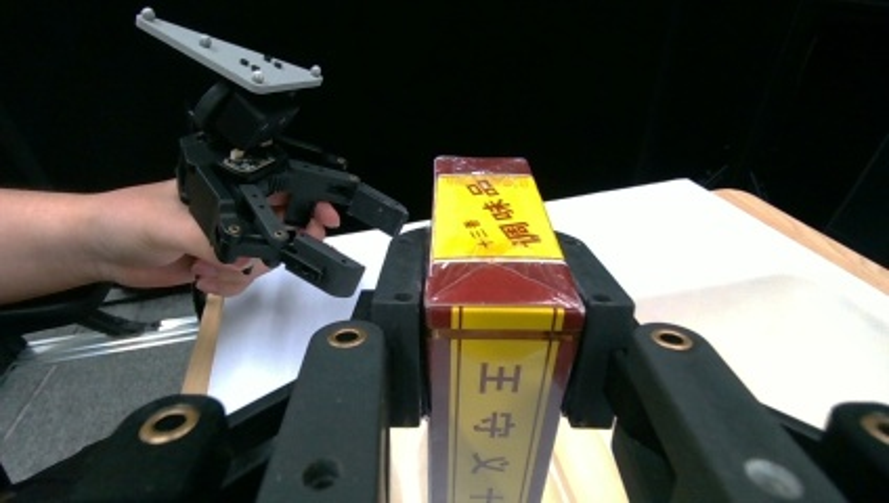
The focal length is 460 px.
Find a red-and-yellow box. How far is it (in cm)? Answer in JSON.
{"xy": [504, 307], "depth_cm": 7.6}
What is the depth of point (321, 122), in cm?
92.1
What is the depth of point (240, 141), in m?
0.26
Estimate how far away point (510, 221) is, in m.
0.10
